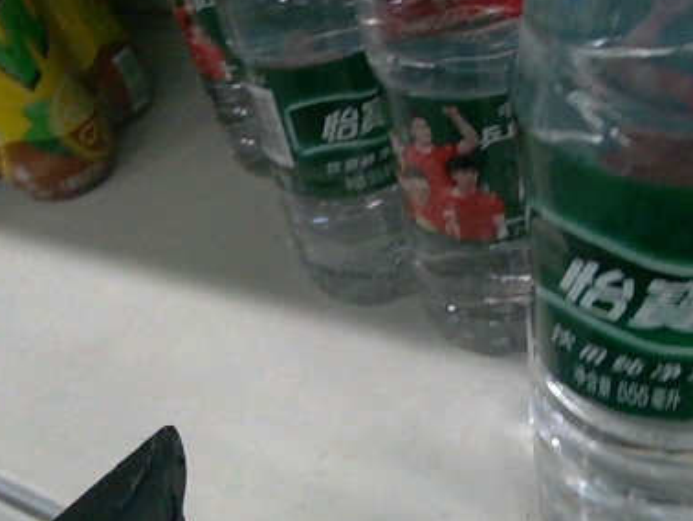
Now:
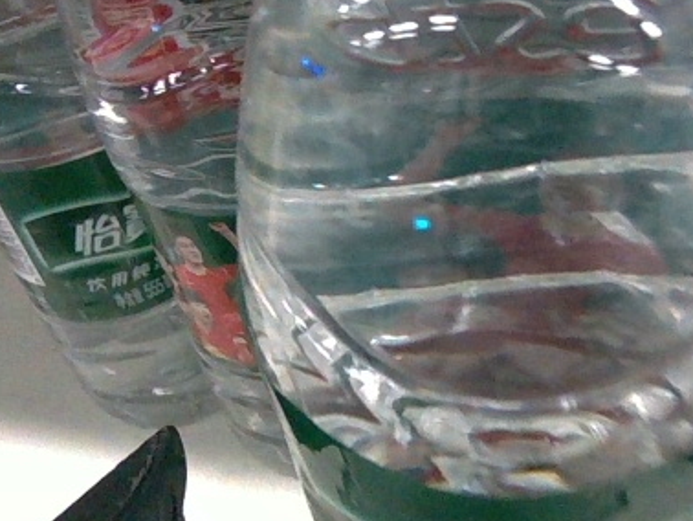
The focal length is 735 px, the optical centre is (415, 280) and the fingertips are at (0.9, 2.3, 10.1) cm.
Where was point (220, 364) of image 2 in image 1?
[427, 237]
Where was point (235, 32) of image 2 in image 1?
out of view
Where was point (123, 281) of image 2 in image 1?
[354, 167]
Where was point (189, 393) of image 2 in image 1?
[388, 274]
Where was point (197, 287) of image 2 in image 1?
[421, 164]
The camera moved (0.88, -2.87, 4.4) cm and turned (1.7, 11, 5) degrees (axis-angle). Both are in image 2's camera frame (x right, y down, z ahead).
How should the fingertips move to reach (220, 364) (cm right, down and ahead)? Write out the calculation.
In image 1: (427, 237)
Lens distortion: small
Corrected for the turn = (427, 237) rotated by (-1.7, -11, -5) degrees = (282, 264)
Parallax in y = 264 − 364 = -100 px
Pixels from centre = 264 − 280 = -16 px
Depth = (focal length × move down − pixels from centre × move ahead) / parallax = (735 × (-2.87) − (-16) × 4.4) / (-100) = (-2109.45 − (-70.4)) / (-100) = -2039.05 / (-100) = 20.4 cm
Right of the camera = (x − centre x) × depth / focal length = (220 − 415) × 20.4 / 735 = -5.4 cm
Down from the camera = (y − centre y) × depth / focal length = (364 − 280) × 20.4 / 735 = 2.3 cm
From the fingertips = (right, down, depth) − fingertips = (-5.4, 2.3, 20.4) − (0.9, 2.3, 10.1) = (-6.3, 0.0, 10.3) cm
Between the fingers? no
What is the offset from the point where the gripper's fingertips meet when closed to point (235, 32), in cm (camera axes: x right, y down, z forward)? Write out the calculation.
In image 1: out of view, so can't triangulate
Depth ≈ 13.7 cm
Right of the camera = (x − centre x) × depth / focal length = (235 − 415) × 13.7 / 735 = -3.4 cm
Down from the camera = (y − centre y) × depth / focal length = (32 − 280) × 13.7 / 735 = -4.6 cm
From the fingertips = (right, down, depth) − fingertips = (-3.4, -4.6, 13.7) − (0.9, 2.3, 10.1) = (-4.3, -6.9, 3.6) cm
Between the fingers? no
